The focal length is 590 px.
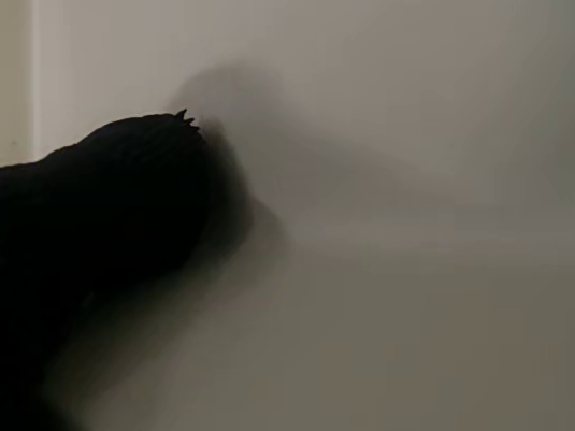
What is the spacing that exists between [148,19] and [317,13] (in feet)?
0.139

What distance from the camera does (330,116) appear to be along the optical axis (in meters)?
0.106

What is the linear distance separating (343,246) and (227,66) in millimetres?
42

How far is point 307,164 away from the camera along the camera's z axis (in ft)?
0.354

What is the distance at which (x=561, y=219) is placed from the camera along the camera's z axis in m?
0.092

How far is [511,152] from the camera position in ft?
0.310

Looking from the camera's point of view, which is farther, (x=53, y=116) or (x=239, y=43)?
(x=53, y=116)

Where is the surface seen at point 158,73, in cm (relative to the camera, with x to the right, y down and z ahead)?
(-2.8, -3.1, 12.7)

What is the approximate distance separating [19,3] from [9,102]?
0.028m

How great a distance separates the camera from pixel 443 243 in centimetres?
9.7

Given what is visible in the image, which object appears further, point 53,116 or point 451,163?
point 53,116

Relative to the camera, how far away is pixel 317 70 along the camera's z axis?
0.350ft

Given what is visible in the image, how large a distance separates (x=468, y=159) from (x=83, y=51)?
95 mm

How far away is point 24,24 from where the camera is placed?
0.503ft

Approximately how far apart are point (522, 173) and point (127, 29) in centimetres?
8.7

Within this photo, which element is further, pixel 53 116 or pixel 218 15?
pixel 53 116

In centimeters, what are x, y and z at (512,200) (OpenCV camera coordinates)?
(3.0, -0.2, 9.4)

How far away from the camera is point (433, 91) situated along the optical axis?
0.323 ft

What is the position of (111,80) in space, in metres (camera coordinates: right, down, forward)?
(-0.042, -0.033, 0.137)

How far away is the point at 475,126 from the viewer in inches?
3.79
